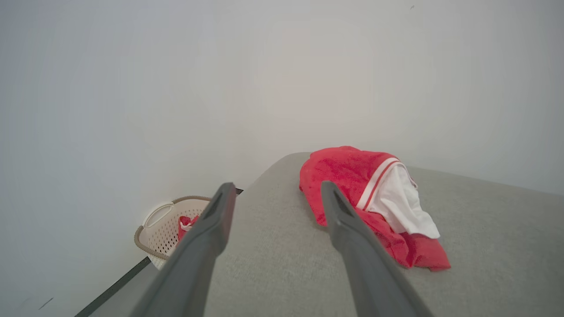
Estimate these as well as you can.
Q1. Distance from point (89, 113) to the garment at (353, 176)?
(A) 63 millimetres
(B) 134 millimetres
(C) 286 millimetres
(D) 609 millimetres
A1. (D)

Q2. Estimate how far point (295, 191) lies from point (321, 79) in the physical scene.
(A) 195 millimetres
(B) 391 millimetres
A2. (B)

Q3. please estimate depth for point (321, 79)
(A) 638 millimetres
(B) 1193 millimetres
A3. (A)

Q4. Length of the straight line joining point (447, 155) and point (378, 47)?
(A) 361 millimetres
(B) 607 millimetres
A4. (A)

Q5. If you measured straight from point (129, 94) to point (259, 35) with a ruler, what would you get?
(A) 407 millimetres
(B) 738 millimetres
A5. (A)

